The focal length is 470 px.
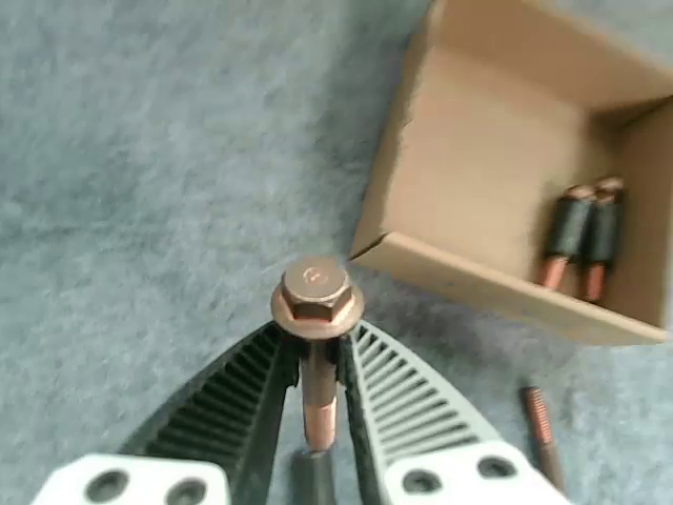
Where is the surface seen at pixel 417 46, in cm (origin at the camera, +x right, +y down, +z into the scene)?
(4.4, -11.2, 25.9)

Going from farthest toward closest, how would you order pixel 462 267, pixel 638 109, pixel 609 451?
pixel 638 109 → pixel 609 451 → pixel 462 267

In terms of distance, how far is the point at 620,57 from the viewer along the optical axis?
25.9cm

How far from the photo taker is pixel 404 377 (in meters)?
0.100

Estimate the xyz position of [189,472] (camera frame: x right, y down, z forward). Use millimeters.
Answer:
(-22, 34, 73)

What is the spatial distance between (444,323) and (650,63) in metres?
0.183

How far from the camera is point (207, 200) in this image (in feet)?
0.789

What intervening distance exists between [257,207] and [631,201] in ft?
0.708

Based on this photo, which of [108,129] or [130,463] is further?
[108,129]

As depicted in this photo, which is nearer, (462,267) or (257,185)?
(462,267)

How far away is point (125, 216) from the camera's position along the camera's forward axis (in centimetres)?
22.9

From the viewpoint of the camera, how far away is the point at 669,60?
1.143ft

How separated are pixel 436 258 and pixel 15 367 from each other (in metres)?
0.185

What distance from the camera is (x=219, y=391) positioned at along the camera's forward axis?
0.313ft

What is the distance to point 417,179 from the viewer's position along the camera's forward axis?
0.891ft

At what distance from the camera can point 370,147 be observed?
0.888 feet

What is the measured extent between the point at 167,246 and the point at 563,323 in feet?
0.658

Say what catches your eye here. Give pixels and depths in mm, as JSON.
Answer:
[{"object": "bolt", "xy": [319, 300], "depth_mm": 102}]
